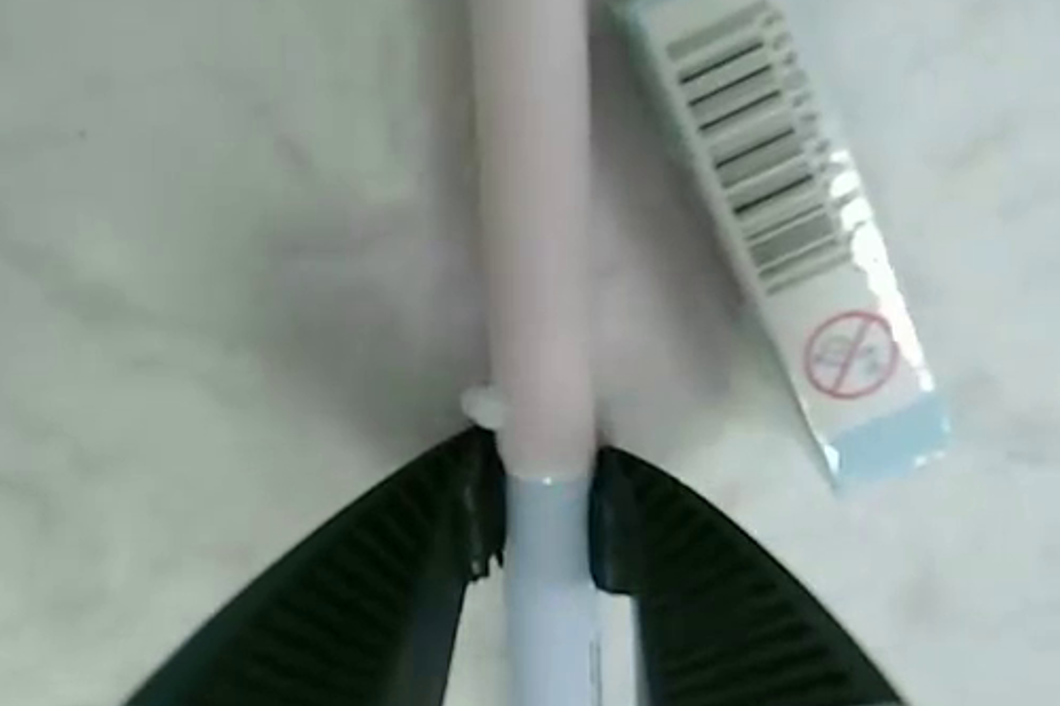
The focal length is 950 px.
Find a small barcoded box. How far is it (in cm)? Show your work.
Location: (791, 204)
Opposite edges: (724, 244), (864, 184)
Size in the image = √((864 − 724)² + (244 − 184)²) = 152 px
Physical size ≈ 1.5 cm
Distance from the camera = focal length × physical size ÷ size in the image = 950 × 1.5 ÷ 152 = 9.4 cm
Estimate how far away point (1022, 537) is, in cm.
12.5
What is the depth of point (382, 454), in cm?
11.7
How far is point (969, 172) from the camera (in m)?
0.109
